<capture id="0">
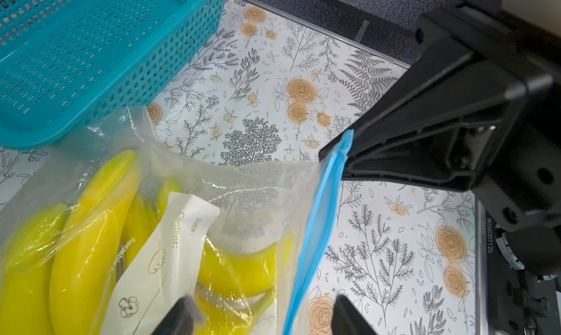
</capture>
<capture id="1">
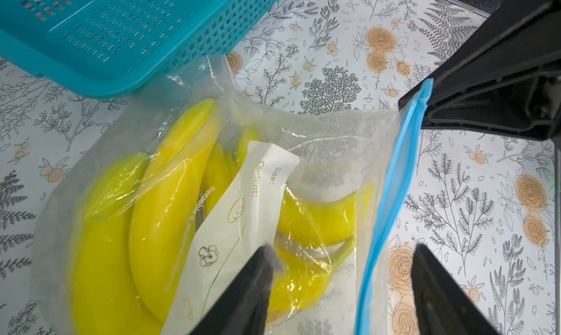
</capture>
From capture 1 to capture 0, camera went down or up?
Up
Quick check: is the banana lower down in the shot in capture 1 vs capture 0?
No
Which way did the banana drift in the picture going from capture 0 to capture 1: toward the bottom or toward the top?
Toward the top
